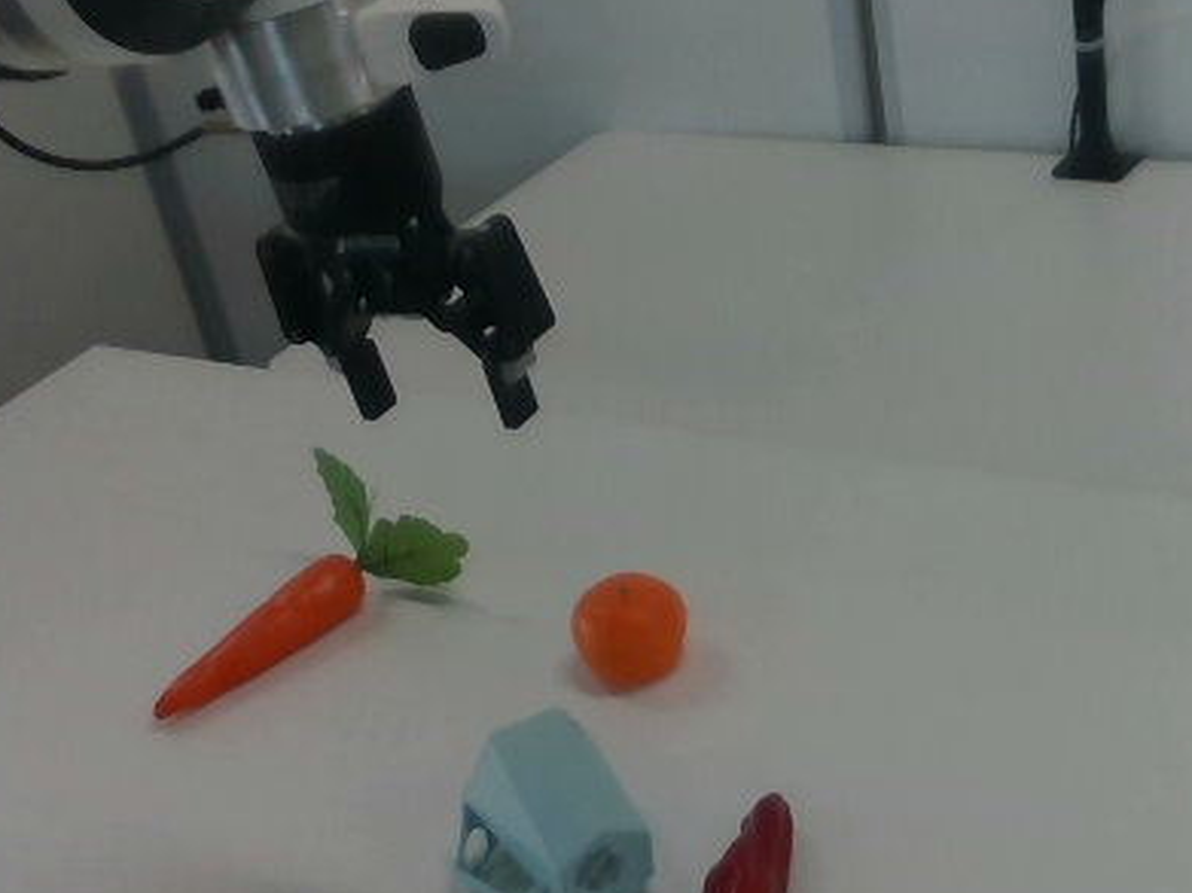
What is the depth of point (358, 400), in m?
0.939
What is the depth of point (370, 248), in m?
0.871
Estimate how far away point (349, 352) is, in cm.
92.8
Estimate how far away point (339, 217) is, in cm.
83.5
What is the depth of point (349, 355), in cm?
92.8
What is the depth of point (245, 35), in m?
0.784
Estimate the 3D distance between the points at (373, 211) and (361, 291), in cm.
6.5
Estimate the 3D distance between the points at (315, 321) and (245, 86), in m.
0.158
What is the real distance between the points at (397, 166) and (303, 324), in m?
0.126
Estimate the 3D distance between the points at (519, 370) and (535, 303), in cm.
3.8
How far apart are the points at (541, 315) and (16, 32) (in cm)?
25.5
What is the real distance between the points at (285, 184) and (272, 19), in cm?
8.1
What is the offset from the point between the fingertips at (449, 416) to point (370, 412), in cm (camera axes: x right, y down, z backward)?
-4.3, -0.2, -1.2
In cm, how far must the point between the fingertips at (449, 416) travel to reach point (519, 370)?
6.1
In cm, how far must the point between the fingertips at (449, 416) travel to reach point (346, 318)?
7.1
